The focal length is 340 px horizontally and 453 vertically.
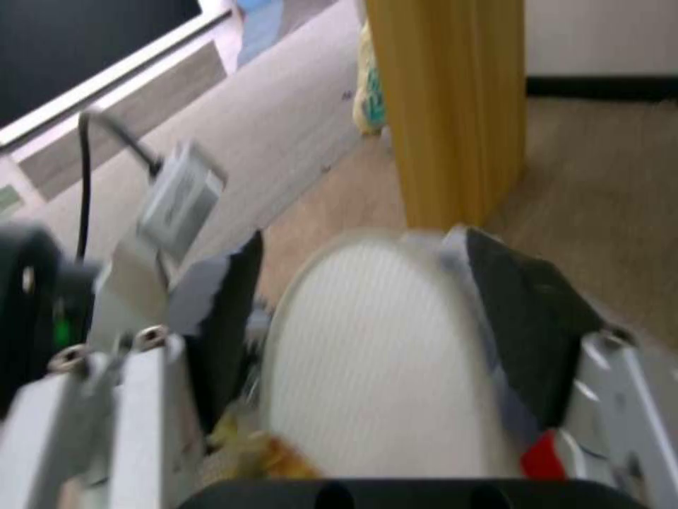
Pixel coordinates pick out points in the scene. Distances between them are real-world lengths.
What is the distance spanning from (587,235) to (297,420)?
68.7 cm

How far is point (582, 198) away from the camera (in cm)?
70.0

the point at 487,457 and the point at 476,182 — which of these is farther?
the point at 476,182

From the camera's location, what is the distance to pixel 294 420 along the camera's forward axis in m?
0.156

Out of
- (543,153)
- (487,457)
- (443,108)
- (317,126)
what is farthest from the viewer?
(317,126)

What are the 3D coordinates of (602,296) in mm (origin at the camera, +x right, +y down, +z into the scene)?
(426, 51, 557)

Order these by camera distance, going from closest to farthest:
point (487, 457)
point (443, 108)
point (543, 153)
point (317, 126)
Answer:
point (487, 457) < point (443, 108) < point (543, 153) < point (317, 126)

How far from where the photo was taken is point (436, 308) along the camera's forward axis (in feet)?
0.508

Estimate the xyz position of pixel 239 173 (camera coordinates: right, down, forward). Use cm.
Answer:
(-43.1, -26.0, 146.9)

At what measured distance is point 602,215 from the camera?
25.76 inches

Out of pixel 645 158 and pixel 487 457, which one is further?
pixel 645 158

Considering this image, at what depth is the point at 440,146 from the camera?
0.609 meters

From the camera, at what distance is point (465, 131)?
2.116ft

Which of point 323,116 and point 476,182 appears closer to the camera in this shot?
point 476,182

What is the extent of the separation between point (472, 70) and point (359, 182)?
0.489 m

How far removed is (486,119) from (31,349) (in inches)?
28.20

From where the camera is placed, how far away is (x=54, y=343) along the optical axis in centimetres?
17.5

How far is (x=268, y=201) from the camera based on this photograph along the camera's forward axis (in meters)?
1.205

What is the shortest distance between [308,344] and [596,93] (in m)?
1.034

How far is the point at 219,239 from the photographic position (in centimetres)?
116.0

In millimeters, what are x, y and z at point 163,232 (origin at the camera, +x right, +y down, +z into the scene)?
(-80, -7, 155)

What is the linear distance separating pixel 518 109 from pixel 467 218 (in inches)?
8.85

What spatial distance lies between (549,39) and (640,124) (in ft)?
0.911
